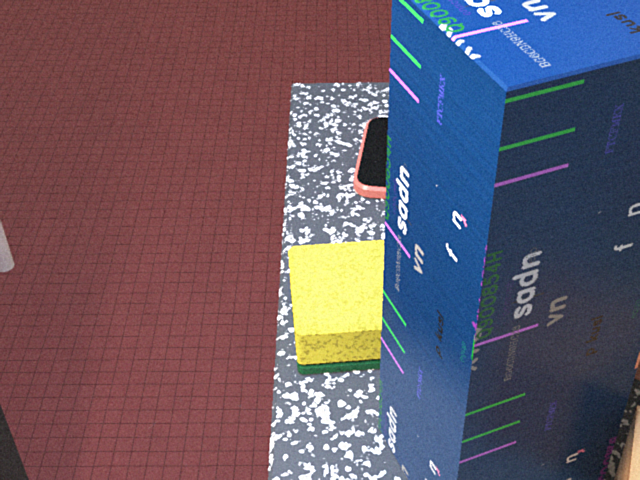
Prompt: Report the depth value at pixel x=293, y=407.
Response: Looks like 428 mm.

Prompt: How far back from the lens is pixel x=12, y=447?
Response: Roughly 911 mm from the viewpoint.

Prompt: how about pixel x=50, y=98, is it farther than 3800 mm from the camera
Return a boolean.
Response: false

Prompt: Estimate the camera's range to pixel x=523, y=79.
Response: Estimated at 236 mm.

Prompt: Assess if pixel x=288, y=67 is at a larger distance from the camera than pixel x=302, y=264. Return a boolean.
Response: true

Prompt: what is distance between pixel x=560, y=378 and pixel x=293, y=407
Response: Estimated: 142 mm.

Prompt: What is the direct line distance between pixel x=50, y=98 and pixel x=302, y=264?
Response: It comes to 1493 mm.

